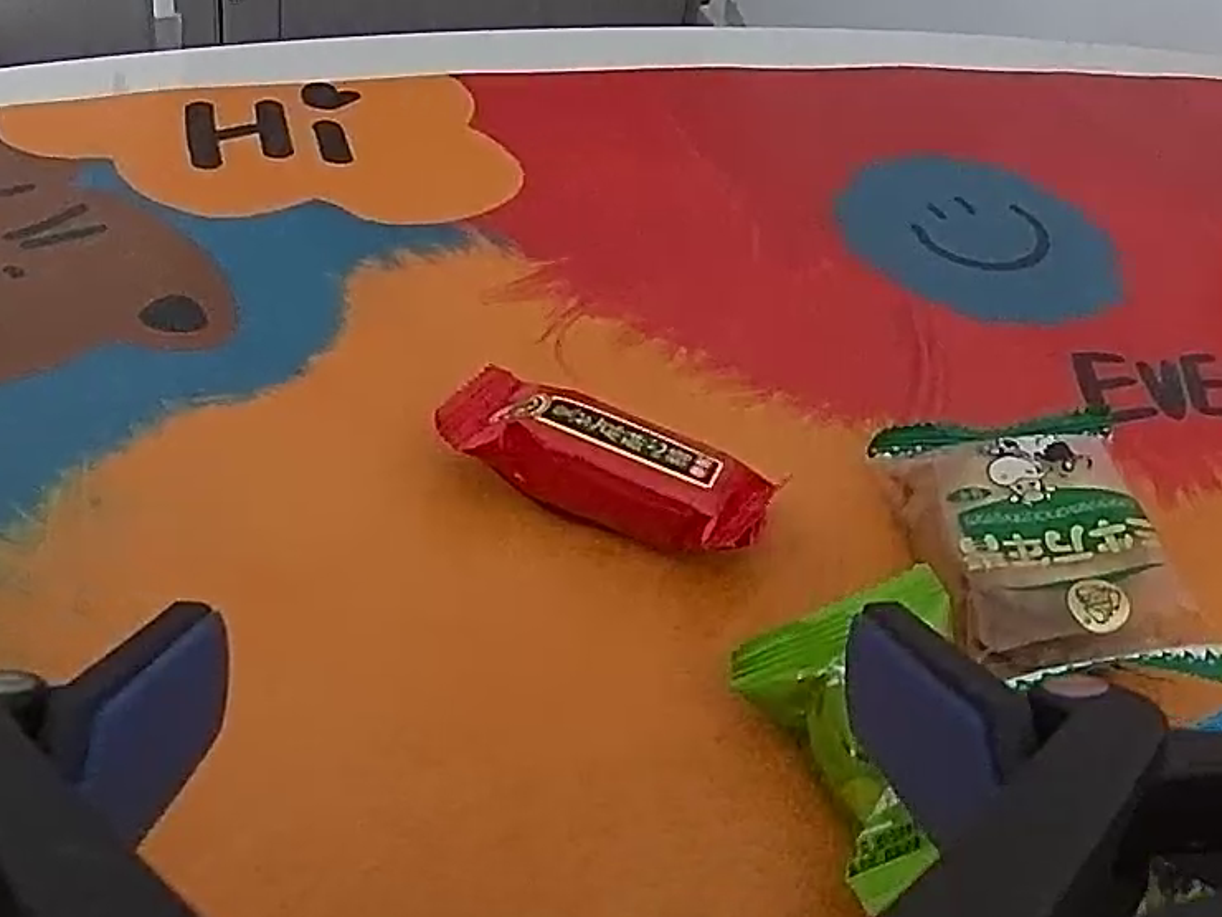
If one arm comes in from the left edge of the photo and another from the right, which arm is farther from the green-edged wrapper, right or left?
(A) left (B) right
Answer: (A)
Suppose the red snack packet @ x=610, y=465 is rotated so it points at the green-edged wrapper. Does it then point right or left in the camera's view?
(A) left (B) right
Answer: (B)
